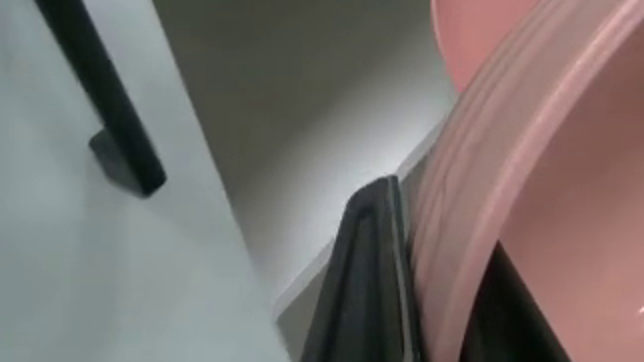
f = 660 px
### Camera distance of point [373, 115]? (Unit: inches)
~19.5 inches

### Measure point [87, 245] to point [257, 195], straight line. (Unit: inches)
~8.8 inches

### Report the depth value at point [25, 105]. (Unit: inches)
~7.3 inches

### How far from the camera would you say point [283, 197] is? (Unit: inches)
~17.4 inches

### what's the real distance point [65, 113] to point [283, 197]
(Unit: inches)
~9.9 inches

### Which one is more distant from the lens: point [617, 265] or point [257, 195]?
Point [257, 195]

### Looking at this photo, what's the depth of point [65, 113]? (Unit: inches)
~7.7 inches

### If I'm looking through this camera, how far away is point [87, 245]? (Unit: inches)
~8.8 inches

